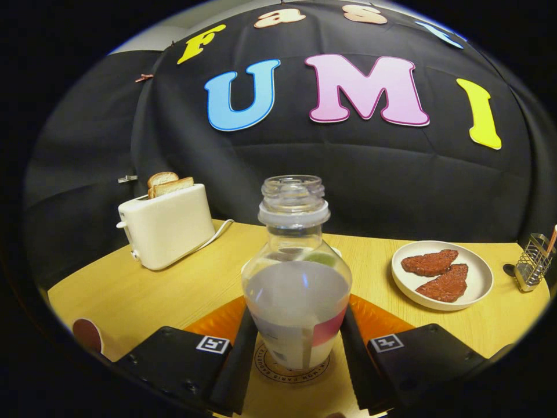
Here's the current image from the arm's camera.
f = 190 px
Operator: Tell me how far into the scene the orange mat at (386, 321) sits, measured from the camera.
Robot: 80mm
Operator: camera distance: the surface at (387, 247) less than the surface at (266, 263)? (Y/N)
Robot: N
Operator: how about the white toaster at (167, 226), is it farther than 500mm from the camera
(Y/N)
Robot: N
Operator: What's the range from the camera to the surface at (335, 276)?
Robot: 88mm
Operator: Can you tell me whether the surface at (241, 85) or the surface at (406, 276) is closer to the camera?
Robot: The surface at (406, 276)
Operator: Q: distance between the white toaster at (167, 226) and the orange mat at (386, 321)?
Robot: 410mm
